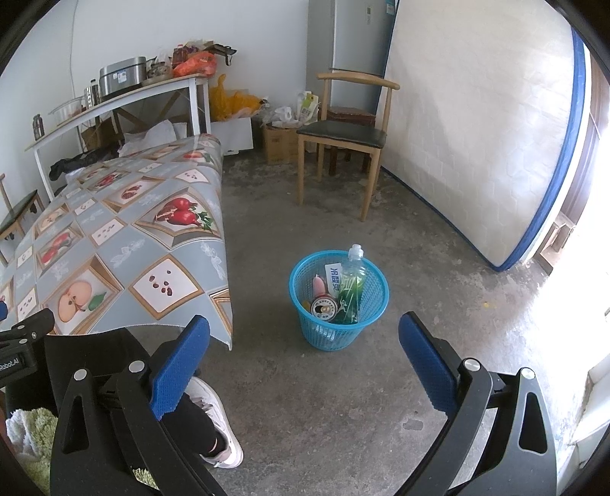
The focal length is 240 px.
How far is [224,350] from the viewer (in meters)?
0.653

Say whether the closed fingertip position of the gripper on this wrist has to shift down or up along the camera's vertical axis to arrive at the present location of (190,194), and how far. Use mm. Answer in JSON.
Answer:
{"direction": "up", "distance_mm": 136}

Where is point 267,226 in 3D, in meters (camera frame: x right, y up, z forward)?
(-0.168, 0.122, 1.113)

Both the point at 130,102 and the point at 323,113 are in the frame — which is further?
the point at 323,113

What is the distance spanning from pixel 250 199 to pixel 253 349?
35.03 inches

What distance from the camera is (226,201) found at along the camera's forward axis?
128.9 centimetres

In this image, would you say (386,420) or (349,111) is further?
(349,111)

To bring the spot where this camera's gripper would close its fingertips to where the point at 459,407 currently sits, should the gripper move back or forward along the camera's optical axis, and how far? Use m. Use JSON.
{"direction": "back", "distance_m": 0.082}

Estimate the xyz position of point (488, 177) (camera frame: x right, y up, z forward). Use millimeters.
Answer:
(952, 381, 870)

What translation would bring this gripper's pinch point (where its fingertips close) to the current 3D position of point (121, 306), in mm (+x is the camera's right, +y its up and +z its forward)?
(-188, -20, 56)

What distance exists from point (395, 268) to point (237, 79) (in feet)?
7.121

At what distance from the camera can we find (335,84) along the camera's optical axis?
151.8 cm

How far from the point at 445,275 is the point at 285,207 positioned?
872mm

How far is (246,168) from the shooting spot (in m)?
1.641

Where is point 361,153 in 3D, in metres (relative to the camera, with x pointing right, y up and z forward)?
(0.494, 0.821, 1.806)

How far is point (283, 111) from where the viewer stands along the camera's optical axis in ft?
4.958

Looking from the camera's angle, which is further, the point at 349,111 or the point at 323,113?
the point at 349,111

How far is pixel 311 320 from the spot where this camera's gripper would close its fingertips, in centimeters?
40.0

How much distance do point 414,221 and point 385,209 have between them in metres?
0.183

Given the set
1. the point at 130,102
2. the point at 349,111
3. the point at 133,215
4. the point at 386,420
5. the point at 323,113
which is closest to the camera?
the point at 133,215

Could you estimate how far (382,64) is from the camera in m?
1.424

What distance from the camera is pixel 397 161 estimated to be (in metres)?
1.546

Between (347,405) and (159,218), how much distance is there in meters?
0.624

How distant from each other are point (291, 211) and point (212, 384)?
902mm

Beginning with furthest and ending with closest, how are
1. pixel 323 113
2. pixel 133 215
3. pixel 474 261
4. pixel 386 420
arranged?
pixel 323 113 > pixel 474 261 > pixel 386 420 > pixel 133 215

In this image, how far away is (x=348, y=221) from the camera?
1.160 metres

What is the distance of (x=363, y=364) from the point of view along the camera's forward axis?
62.6 cm
